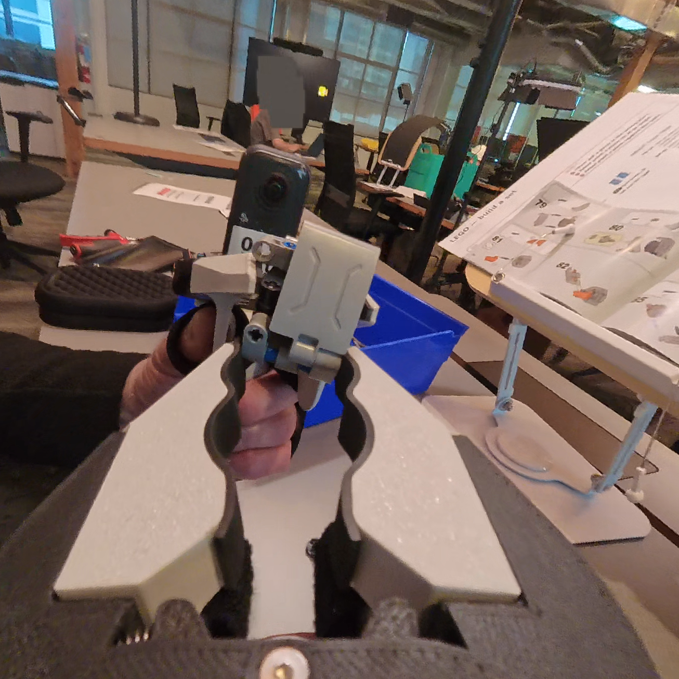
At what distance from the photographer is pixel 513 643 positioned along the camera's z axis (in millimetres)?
55

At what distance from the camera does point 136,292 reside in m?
0.549

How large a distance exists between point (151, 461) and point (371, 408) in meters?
0.051

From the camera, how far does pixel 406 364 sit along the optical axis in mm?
496

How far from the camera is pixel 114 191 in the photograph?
1.236 meters

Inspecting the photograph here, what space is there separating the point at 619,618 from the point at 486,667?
0.025 metres

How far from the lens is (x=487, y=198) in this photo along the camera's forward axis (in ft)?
16.530

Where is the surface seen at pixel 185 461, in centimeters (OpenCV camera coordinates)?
(-3.1, 2.5, 7.9)

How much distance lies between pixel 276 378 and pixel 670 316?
1.051 ft

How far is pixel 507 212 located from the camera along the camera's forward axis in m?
0.552

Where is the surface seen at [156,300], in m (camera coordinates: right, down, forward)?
(-0.248, -0.048, 0.542)

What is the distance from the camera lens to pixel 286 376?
0.738 ft

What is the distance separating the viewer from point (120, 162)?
5.434 feet

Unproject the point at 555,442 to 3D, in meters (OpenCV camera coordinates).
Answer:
(0.258, 0.131, 0.538)

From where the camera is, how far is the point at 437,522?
0.072 meters
